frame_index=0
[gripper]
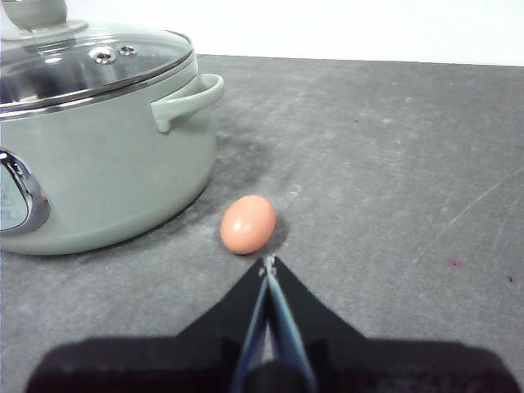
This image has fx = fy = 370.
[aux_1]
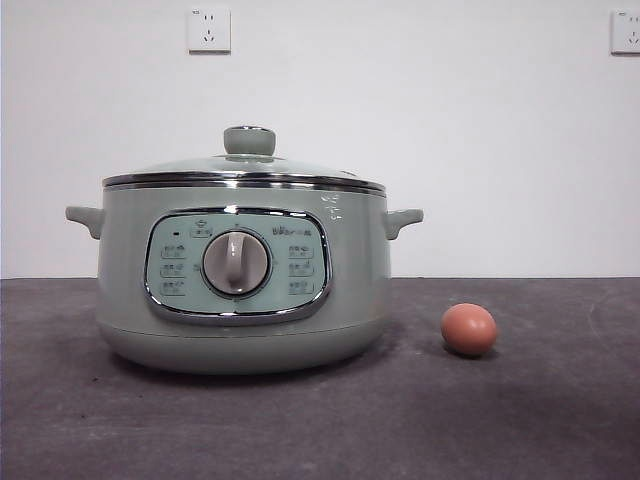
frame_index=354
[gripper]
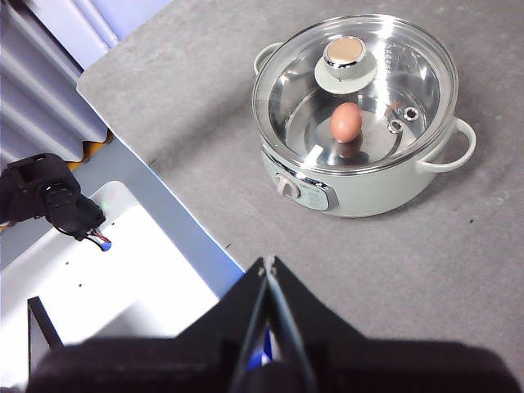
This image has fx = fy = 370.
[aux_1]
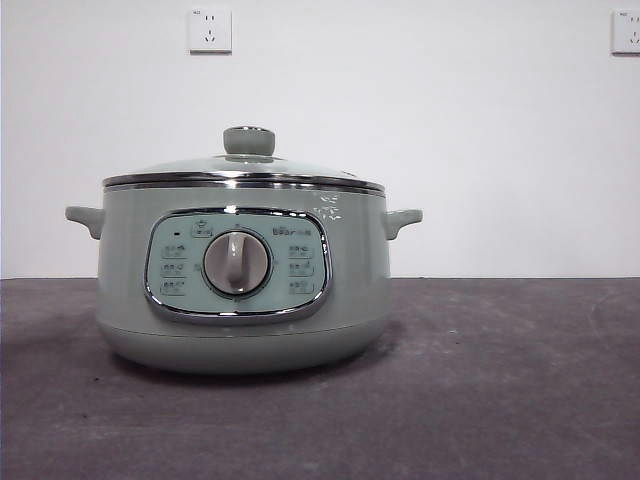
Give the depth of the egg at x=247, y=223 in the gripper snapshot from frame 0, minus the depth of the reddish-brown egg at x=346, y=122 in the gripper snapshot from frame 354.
-18.5 centimetres

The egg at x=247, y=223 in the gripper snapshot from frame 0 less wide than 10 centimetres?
Yes

